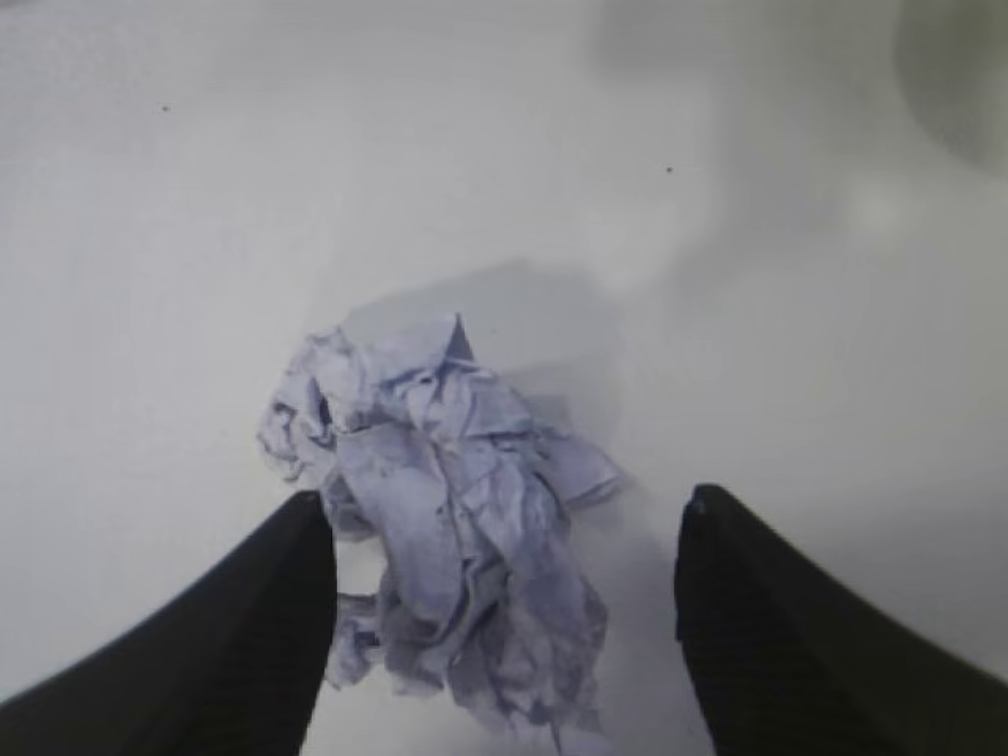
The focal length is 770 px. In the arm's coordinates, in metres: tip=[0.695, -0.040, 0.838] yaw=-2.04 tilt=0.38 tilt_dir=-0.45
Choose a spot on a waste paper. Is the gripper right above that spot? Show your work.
Waste paper: pixel (444, 528)
Where the gripper would land: (499, 510)
Gap right in the picture ≈ -0.008 m
Gap up in the picture ≈ -0.002 m
Picture right, in the arm's axes = (cos(yaw), sin(yaw)) = (cos(-2.04), sin(-2.04)) = (-0.452, -0.892)
Picture up, in the arm's axes = (-sin(yaw), cos(yaw)) = (0.892, -0.452)
Move = gap right * picture right + gap up * picture up = -0.008 * (-0.452, -0.892) + (-0.002) * (0.892, -0.452) = (0.002, 0.008) m
New position = tip + move = (0.695, -0.040) + (0.002, 0.008) = (0.697, -0.032) m
Length of the move = sqrt(0.002^2 + 0.008^2) = 0.008 m
Lined up (within 0.02 m)? 0.008 < 0.02, so yes
